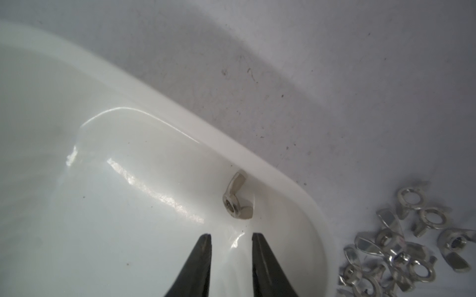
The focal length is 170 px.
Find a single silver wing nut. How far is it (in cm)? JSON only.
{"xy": [230, 203], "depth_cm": 12.4}
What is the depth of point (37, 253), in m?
0.115
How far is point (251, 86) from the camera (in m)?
0.111
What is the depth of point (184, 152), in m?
0.114
